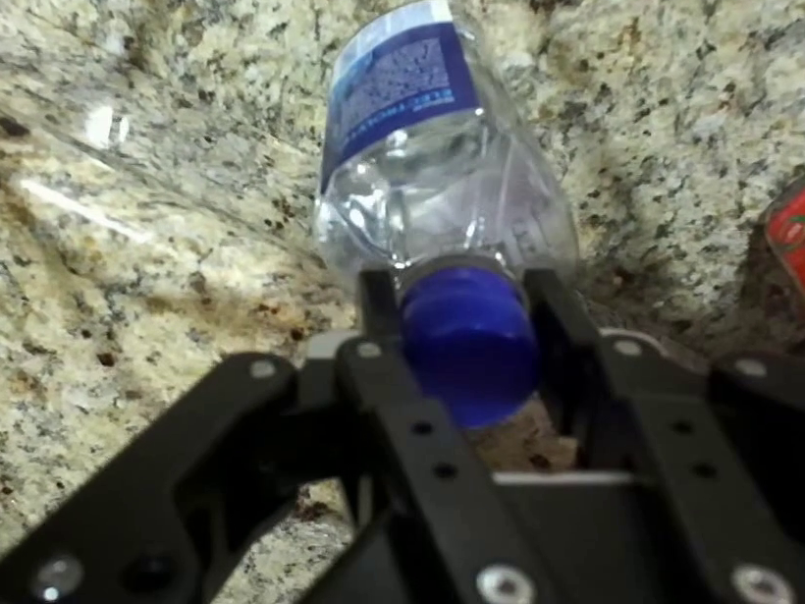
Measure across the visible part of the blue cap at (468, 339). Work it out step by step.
Actual span ≈ 3.5 cm
Edges: (436, 270), (505, 418)
Span in the image = √((505 − 436)² + (418 − 270)²) = 163 px
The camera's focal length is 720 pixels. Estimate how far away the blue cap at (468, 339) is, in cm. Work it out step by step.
Distance from the camera = focal length × actual span ÷ span in the image = 720 × 3.5 ÷ 163 = 15.5 cm
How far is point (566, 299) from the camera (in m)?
0.153
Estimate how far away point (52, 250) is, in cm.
22.6
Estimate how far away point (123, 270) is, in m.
0.226
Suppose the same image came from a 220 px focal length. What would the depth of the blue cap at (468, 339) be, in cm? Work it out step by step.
Distance from the camera = focal length × actual span ÷ span in the image = 220 × 3.5 ÷ 163 = 4.7 cm
